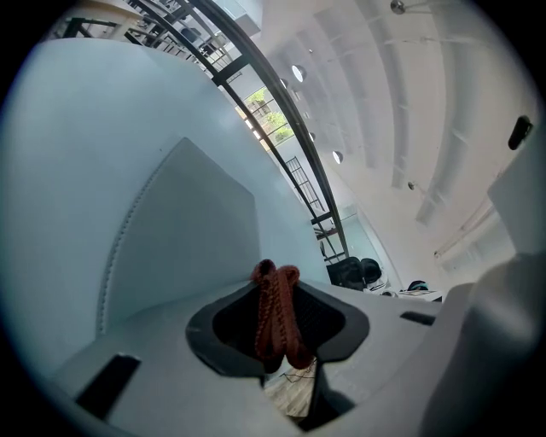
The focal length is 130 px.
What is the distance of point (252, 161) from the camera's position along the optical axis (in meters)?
0.360

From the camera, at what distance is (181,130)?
138mm

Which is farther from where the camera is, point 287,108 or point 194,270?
point 287,108

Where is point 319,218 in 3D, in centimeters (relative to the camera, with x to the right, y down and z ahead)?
(48.0, 3.3, 132.2)

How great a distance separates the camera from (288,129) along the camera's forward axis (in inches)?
235.14

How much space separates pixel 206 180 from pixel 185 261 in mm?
99

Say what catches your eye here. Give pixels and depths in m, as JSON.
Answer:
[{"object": "cloth", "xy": [276, 308], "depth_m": 0.080}, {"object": "notebook cover", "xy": [184, 239], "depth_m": 0.092}]

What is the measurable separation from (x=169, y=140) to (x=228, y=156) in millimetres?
128

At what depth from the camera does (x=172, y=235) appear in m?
0.084

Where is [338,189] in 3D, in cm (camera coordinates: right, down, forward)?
(270.1, -113.3, 505.6)

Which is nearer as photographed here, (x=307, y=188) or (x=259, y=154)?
(x=259, y=154)

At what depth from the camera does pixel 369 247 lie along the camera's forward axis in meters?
4.560

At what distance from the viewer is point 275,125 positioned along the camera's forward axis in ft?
19.265

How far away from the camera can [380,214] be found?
3.591 metres

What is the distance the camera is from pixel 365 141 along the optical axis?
370.2cm

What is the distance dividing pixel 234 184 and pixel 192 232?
4.67 inches

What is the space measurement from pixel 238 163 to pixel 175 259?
0.775 ft

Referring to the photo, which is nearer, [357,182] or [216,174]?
[216,174]
